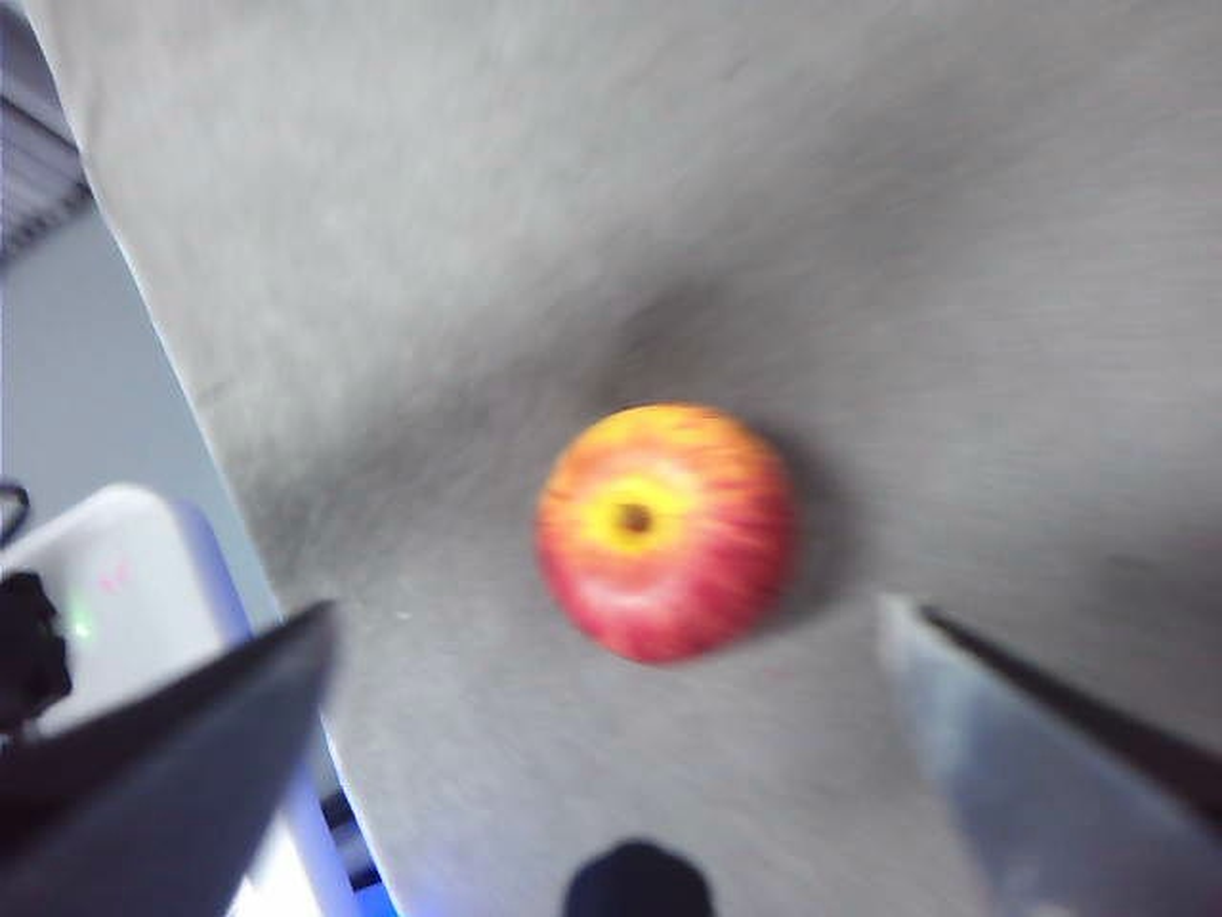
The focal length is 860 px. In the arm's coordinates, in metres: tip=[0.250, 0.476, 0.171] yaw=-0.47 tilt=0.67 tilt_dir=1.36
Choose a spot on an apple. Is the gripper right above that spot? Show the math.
Apple: pixel (669, 514)
Where the gripper would land: (700, 655)
Gap right in the picture ≈ -0.006 m
Gap up in the picture ≈ 0.037 m
Picture right, in the arm's axes = (cos(yaw), sin(yaw)) = (cos(-0.47), sin(-0.47)) = (0.892, -0.453)
Picture up, in the arm's axes = (-sin(yaw), cos(yaw)) = (0.453, 0.892)
Move = gap right × picture right + gap up × picture up = -0.006 × (0.892, -0.453) + 0.037 × (0.453, 0.892) = (0.011, 0.036) m
Target = tip + move = (0.250, 0.476) + (0.011, 0.036) = (0.261, 0.512) m
Length of the move = √(0.011² + 0.036²) = 0.038 m
Lined up (within 0.02 m)? 0.038 ≥ 0.02, so no
